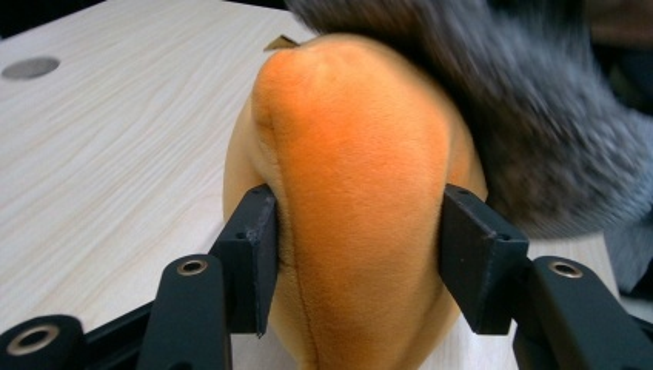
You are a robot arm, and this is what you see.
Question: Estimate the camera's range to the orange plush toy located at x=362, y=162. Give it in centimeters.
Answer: ~7.9 centimeters

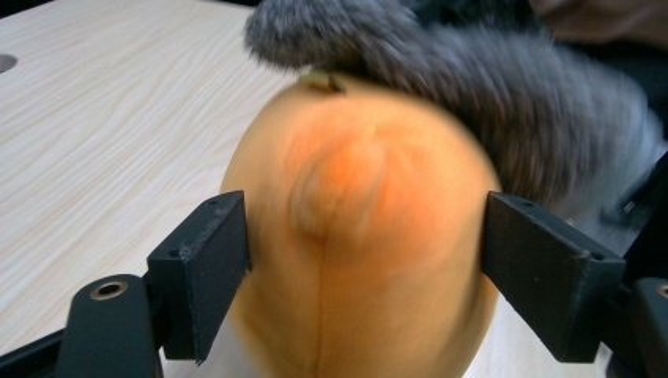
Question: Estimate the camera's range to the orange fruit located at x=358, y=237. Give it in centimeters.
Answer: ~7.9 centimeters

